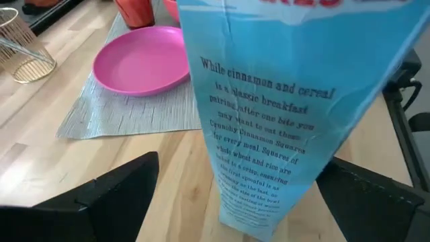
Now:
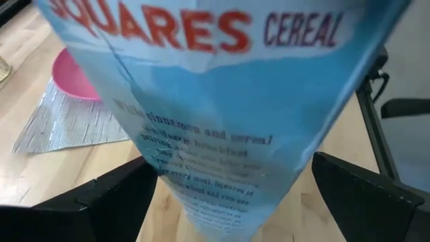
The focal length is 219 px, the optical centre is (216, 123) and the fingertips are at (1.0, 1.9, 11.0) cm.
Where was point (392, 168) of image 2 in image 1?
[427, 182]
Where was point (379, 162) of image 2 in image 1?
[412, 175]
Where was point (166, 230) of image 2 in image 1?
[193, 220]
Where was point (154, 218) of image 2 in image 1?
[182, 206]
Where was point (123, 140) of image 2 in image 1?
[155, 132]
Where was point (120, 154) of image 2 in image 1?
[152, 144]
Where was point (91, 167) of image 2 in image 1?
[124, 154]
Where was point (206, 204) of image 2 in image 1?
[248, 174]
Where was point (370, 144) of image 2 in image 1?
[401, 153]
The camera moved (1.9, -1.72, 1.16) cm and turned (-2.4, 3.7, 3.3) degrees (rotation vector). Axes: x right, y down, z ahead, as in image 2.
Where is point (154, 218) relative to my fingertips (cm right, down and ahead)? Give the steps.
In image 1: (182, 206)
Lens distortion: small
Without the rotation = (182, 206) rotated by (2.4, -3.7, -3.3) degrees = (173, 199)
Disparity in x = 173 − 154 = 19 px
Pixels from centre = 173 − 216 = -43 px
Depth = (focal length × move right − pixels from centre × move ahead) ÷ disparity = (219 × 1.9 − (-43) × 1.16) ÷ 19 = (416.1 − (-49.88)) ÷ 19 = 465.98 ÷ 19 = 24.5 cm
Right of the camera = (x − centre x) × depth ÷ focal length = (154 − 216) × 24.5 ÷ 219 = -6.9 cm
Down from the camera = (y − centre y) × depth ÷ focal length = (218 − 123) × 24.5 ÷ 219 = 10.6 cm
Offset = (right, down, depth) − fingertips = (-6.9, 10.6, 24.5) − (1.0, 1.9, 11.0) = (-7.9, 8.7, 13.5) cm
Between the fingers? no
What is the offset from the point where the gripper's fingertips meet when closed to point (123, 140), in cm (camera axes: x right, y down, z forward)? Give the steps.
In image 1: (155, 132)
Lens distortion: small
Without the rotation = (155, 132) rotated by (2.4, -3.7, -3.3) degrees = (140, 127)
Disparity in x = 140 − 123 = 17 px
Pixels from centre = 140 − 216 = -76 px
Depth = (focal length × move right − pixels from centre × move ahead) ÷ disparity = (219 × 1.9 − (-76) × 1.16) ÷ 17 = (416.1 − (-88.16)) ÷ 17 = 504.26 ÷ 17 = 29.7 cm
Right of the camera = (x − centre x) × depth ÷ focal length = (123 − 216) × 29.7 ÷ 219 = -12.6 cm
Down from the camera = (y − centre y) × depth ÷ focal length = (140 − 123) × 29.7 ÷ 219 = 2.3 cm
Offset = (right, down, depth) − fingertips = (-12.6, 2.3, 29.7) − (1.0, 1.9, 11.0) = (-13.6, 0.4, 18.7) cm
Between the fingers? no
